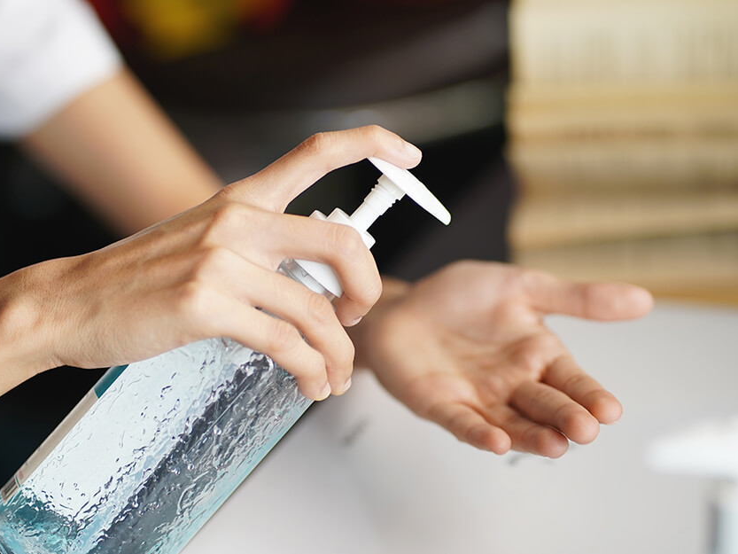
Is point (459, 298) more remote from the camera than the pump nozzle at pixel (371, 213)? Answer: Yes
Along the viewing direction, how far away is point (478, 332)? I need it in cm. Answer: From the lens, point (478, 332) is about 56.7 cm away.
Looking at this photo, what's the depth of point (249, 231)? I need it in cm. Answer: Along the camera's viewing axis, point (249, 231) is 43.0 cm out.
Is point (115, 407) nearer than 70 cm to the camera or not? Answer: Yes
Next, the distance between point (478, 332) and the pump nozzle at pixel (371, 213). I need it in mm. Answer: The pump nozzle at pixel (371, 213) lies at a distance from point (478, 332) of about 138 mm.
